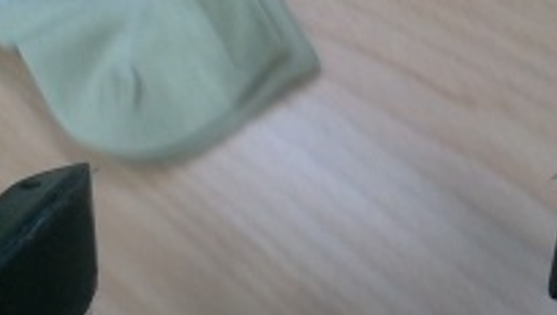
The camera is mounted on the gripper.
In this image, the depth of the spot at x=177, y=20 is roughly 18.9 centimeters.
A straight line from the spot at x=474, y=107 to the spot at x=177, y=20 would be 9.5 centimeters long.
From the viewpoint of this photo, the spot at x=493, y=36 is 18.5 centimeters away.
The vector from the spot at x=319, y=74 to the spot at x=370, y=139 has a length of 2.7 centimeters.
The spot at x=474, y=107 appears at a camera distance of 17.3 centimeters.
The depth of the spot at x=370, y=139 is 17.0 centimeters.
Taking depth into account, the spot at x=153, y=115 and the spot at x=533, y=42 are 11.8 centimeters apart.
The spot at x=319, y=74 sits 18.1 centimeters from the camera.
